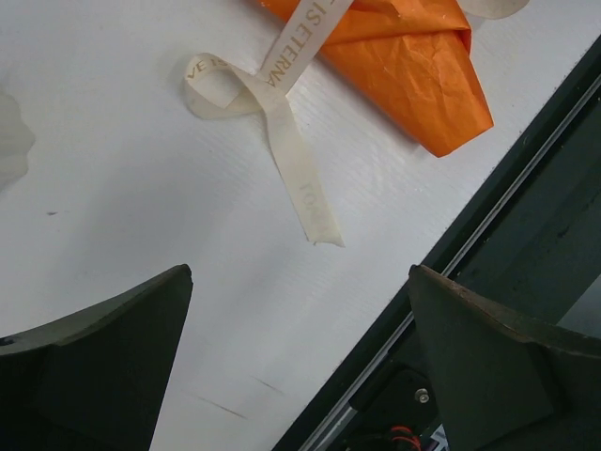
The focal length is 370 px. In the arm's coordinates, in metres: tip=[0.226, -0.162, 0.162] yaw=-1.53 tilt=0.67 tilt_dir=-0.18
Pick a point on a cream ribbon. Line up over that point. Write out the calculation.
Cream ribbon: pixel (315, 18)
Where the gripper would land: (267, 210)
Error right in the picture ≈ 0.029 m
Error up in the picture ≈ 0.126 m
Picture right, in the arm's axes = (cos(yaw), sin(yaw)) = (cos(-1.53), sin(-1.53)) = (0.041, -0.999)
Picture up, in the arm's axes = (-sin(yaw), cos(yaw)) = (0.999, 0.041)
Move = error right × picture right + error up × picture up = 0.029 × (0.041, -0.999) + 0.126 × (0.999, 0.041) = (0.127, -0.024) m
New position = tip + move = (0.226, -0.162) + (0.127, -0.024) = (0.353, -0.186) m
Distance to move = √(0.127² + (-0.024)²) = 0.129 m
Lined up to begin with (within 0.02 m)? 0.129 ≥ 0.02, so no
